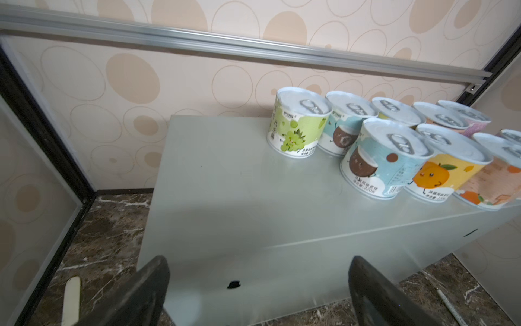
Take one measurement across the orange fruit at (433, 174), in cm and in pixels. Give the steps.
Actual size ≈ 3.0 cm
Edge pixels: (423, 187), (440, 166)
Size in pixels = √((440 - 423)² + (187 - 166)²) = 27 px
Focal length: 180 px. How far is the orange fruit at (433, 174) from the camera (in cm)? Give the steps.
Distance from the camera = focal length · actual size / size in pixels = 180 · 3.0 / 27 = 20.0 cm
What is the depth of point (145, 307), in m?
0.08
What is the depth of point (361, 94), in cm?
54.9
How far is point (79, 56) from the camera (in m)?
0.37
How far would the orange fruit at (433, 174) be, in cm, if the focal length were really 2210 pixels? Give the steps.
Distance from the camera = focal length · actual size / size in pixels = 2210 · 3.0 / 27 = 245.6 cm
